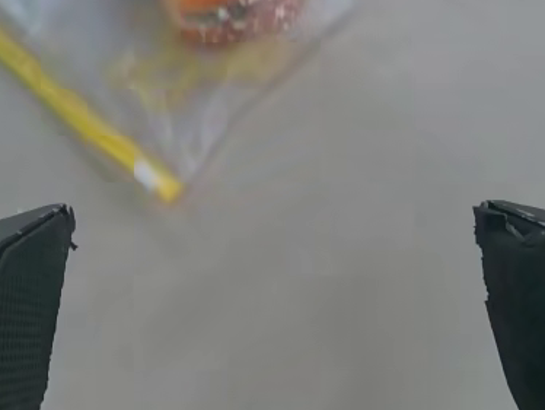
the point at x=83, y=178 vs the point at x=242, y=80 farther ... the point at x=242, y=80
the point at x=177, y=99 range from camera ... 0.24 metres
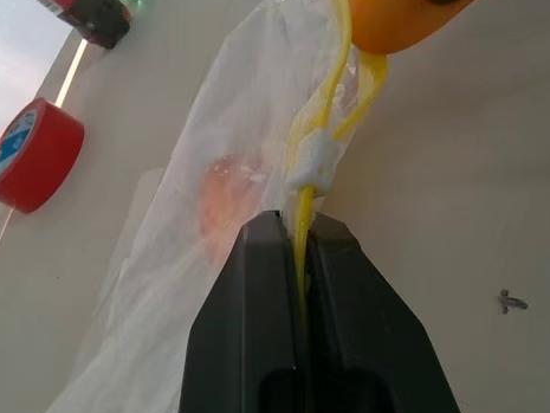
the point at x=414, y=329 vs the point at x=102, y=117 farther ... the point at x=102, y=117
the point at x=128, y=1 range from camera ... 0.54 metres
